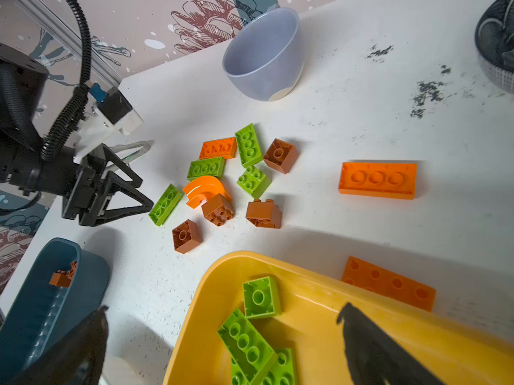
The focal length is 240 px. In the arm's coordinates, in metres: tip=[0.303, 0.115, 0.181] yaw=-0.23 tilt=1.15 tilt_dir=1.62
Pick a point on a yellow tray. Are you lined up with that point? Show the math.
Yellow tray: pixel (483, 367)
Where the gripper would land if it went straight down: (321, 339)
Error right in the picture ≈ 0.100 m
Error up in the picture ≈ -0.018 m
Picture right, in the arm's axes = (cos(yaw), sin(yaw)) = (cos(-0.23), sin(-0.23)) = (0.974, -0.228)
Picture up, in the arm's axes = (-sin(yaw), cos(yaw)) = (0.228, 0.974)
Move = error right × picture right + error up × picture up = 0.100 × (0.974, -0.228) + (-0.018) × (0.228, 0.974) = (0.093, -0.040) m
Target = tip + move = (0.303, 0.115) + (0.093, -0.040) = (0.396, 0.075) m
Length of the move = √(0.093² + (-0.040)²) = 0.101 m
Lined up (within 0.02 m)? 0.101 ≥ 0.02, so no
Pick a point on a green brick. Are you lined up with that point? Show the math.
Green brick: pixel (253, 356)
Where the gripper would land if it went straight down: (321, 339)
Error right in the picture ≈ -0.058 m
Error up in the picture ≈ -0.012 m
Picture right, in the arm's axes = (cos(yaw), sin(yaw)) = (cos(-0.23), sin(-0.23)) = (0.974, -0.228)
Picture up, in the arm's axes = (-sin(yaw), cos(yaw)) = (0.228, 0.974)
Move = error right × picture right + error up × picture up = -0.058 × (0.974, -0.228) + (-0.012) × (0.228, 0.974) = (-0.059, 0.002) m
Target = tip + move = (0.303, 0.115) + (-0.059, 0.002) = (0.244, 0.117) m
Length of the move = √((-0.059)² + 0.002²) = 0.059 m
Lined up (within 0.02 m)? 0.059 ≥ 0.02, so no
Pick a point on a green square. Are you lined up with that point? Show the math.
Green square: pixel (260, 290)
Where the gripper would land if it went straight down: (321, 339)
Error right in the picture ≈ -0.044 m
Error up in the picture ≈ 0.040 m
Picture right, in the arm's axes = (cos(yaw), sin(yaw)) = (cos(-0.23), sin(-0.23)) = (0.974, -0.228)
Picture up, in the arm's axes = (-sin(yaw), cos(yaw)) = (0.228, 0.974)
Move = error right × picture right + error up × picture up = -0.044 × (0.974, -0.228) + 0.040 × (0.228, 0.974) = (-0.034, 0.049) m
Target = tip + move = (0.303, 0.115) + (-0.034, 0.049) = (0.269, 0.164) m
Length of the move = √((-0.034)² + 0.049²) = 0.060 m
Lined up (within 0.02 m)? 0.060 ≥ 0.02, so no
